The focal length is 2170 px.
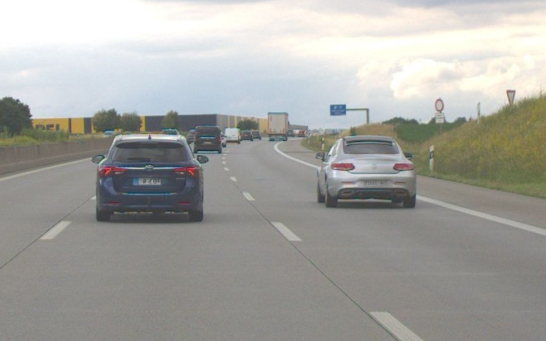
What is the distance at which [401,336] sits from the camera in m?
16.2

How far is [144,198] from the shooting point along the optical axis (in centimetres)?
3335

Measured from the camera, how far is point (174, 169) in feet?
110

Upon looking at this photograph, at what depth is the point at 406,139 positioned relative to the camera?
4226 centimetres

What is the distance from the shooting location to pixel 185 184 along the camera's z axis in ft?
109

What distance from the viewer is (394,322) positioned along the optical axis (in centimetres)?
1735
